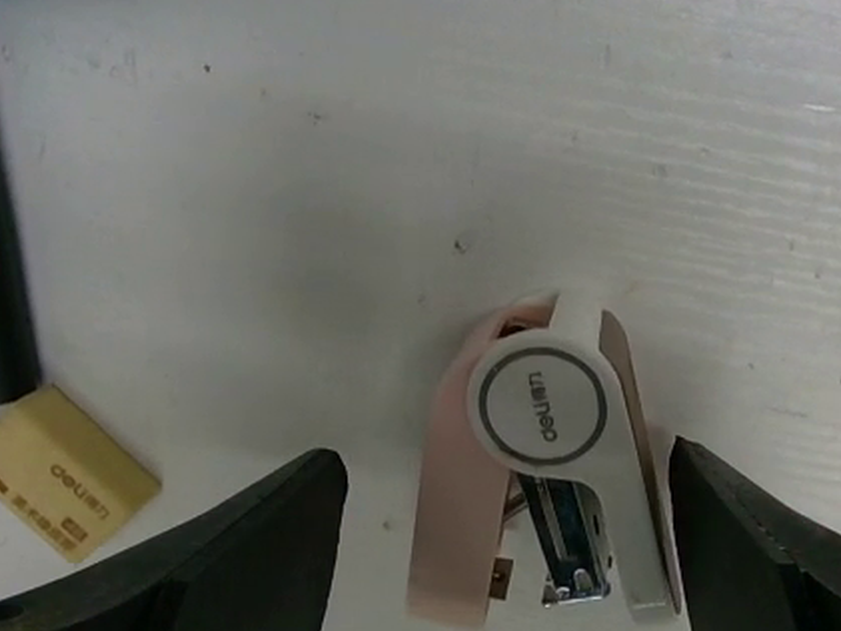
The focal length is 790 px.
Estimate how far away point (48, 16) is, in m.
0.139
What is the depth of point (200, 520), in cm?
10.6
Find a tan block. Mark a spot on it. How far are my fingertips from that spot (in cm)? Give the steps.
Where the fingertips would meet: pixel (505, 463), depth: about 14.9 cm
Tan block: pixel (74, 486), depth: about 15.9 cm
Forward = object depth - fingertip depth = 15.9 - 14.9 = 1.0 cm
Right of the fingertips: about -8.8 cm
Down from the fingertips: about 0.6 cm
Total distance = sqrt(forward^2 + right^2 + down^2) = sqrt(1.0^2 + (-8.8)^2 + 0.6^2) = 8.9 cm
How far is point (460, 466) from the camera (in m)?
0.130
